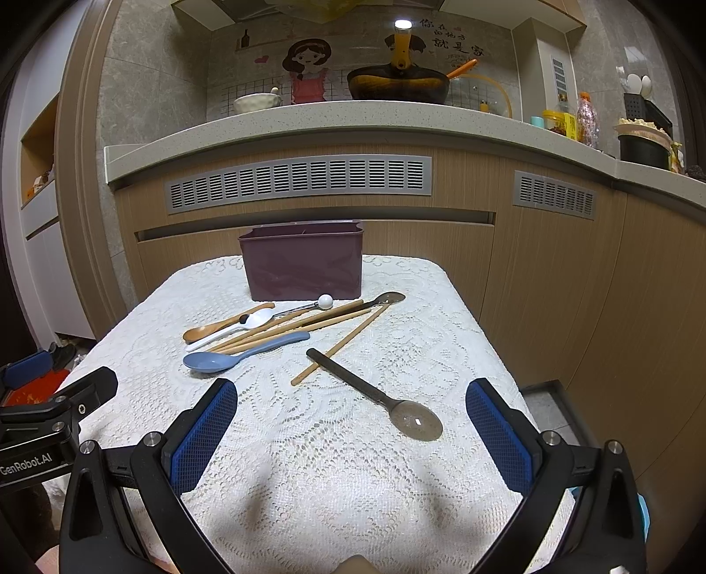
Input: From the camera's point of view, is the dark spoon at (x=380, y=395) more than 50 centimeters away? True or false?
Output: false
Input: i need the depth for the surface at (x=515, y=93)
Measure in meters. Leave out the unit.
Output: 0.761
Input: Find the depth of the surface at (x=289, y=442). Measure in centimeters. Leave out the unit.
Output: 19.5
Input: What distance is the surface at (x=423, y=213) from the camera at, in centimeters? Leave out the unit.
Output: 52.2
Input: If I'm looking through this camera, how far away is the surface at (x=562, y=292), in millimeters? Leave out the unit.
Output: 575
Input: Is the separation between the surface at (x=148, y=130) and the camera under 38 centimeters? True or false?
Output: false
